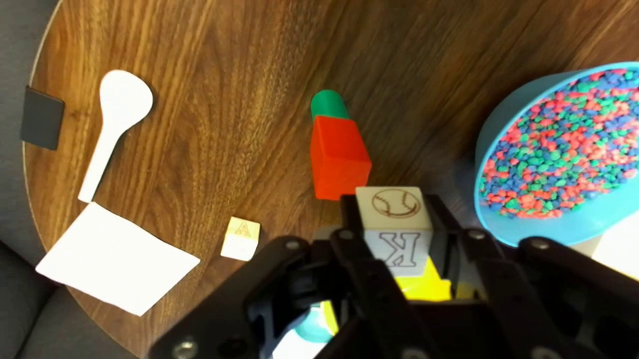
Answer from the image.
1. How broad is the wooden block at <242, 230>?
a: 3 cm
b: 2 cm
a
2. What distance separates the orange block at <340, 160> from the camera?
a: 21 cm
b: 12 cm
c: 36 cm
a
3. For this photo, is the wooden block at <242, 230> or the white spoon closer to the camera?
a: the wooden block
b: the white spoon
b
